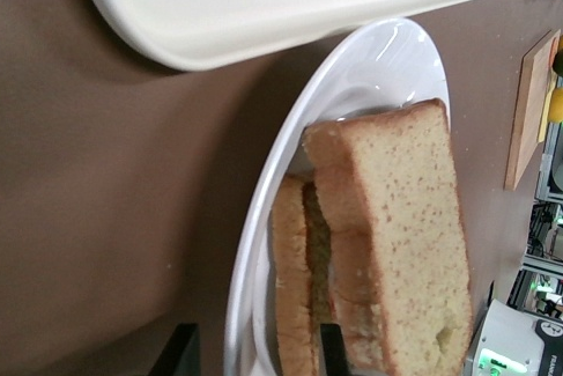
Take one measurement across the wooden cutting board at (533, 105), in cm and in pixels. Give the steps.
Real size ≈ 25.1 cm
Edges: (524, 172), (544, 36)
Size in the image = √((544 − 524)² + (172 − 36)²) = 137 px
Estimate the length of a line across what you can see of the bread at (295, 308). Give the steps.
Real size ≈ 2.3 cm
Edges: (275, 310), (328, 307)
Size in the image = √((328 − 275)² + (310 − 307)²) = 53 px
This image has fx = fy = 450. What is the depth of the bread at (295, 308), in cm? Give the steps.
Distance from the camera = focal length × real size ÷ size in the image = 450 × 2.3 ÷ 53 = 19.5 cm
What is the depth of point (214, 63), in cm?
13.7
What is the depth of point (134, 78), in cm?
12.8
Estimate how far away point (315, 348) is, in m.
0.192
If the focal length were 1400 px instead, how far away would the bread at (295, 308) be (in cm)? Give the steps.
Distance from the camera = focal length × real size ÷ size in the image = 1400 × 2.3 ÷ 53 = 60.8 cm
